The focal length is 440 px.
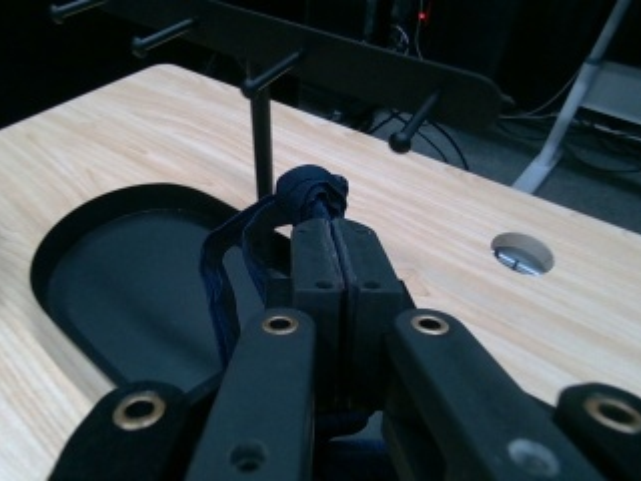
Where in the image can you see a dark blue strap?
[311,191]

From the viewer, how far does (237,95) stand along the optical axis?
0.56 m

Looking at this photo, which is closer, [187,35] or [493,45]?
[187,35]

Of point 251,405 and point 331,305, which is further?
point 331,305

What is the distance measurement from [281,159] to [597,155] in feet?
5.33

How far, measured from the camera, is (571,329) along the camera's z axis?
1.046 feet

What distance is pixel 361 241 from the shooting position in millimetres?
102

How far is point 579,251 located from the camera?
0.38 metres

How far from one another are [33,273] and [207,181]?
7.11 inches

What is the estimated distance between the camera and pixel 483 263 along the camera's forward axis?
0.36 meters

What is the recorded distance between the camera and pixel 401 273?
1.153ft

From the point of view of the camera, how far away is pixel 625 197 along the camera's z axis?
4.885 ft

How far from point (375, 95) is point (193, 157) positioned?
31.0 cm

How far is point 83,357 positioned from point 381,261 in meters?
0.27

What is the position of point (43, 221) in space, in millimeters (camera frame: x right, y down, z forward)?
(-253, -17, 380)

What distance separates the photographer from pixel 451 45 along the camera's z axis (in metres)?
1.71

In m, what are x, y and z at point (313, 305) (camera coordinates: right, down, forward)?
(-0.001, 0.012, 0.081)

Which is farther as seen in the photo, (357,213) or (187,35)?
(357,213)
